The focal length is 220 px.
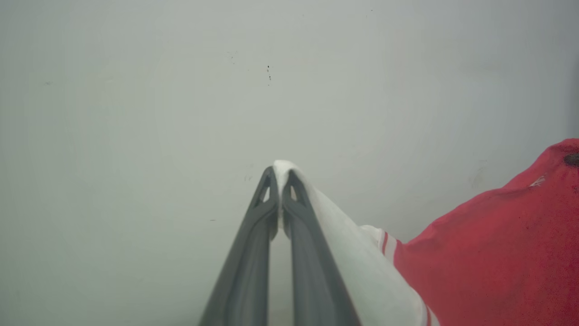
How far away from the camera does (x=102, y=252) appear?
540mm

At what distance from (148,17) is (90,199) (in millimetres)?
465

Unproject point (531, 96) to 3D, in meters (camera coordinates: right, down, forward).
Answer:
(0.787, -0.195, 0.666)

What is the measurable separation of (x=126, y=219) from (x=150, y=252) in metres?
0.102

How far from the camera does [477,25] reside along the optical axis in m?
0.573

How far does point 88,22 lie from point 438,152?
3.225 feet

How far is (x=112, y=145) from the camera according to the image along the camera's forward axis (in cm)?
52.1

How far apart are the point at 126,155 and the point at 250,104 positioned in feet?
1.065

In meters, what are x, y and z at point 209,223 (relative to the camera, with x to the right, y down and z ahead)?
(-0.202, 0.173, 0.570)

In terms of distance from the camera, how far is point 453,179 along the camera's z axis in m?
0.666

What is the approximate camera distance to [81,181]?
1.698 feet

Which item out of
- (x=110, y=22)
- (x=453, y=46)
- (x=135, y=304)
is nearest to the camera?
(x=110, y=22)

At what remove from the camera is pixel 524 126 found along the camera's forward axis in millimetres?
694

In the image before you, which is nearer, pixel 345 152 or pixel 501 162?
pixel 345 152

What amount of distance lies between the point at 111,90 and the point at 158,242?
0.390 metres

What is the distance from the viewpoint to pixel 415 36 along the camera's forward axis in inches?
24.27

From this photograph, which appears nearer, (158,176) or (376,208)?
(158,176)

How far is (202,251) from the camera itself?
57.4cm

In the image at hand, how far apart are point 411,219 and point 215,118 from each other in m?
0.630

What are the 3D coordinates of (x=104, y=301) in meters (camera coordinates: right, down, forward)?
(-0.482, 0.380, 0.552)

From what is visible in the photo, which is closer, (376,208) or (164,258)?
(164,258)

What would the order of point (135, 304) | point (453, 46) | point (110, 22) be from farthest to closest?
1. point (453, 46)
2. point (135, 304)
3. point (110, 22)

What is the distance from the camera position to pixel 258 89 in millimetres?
564
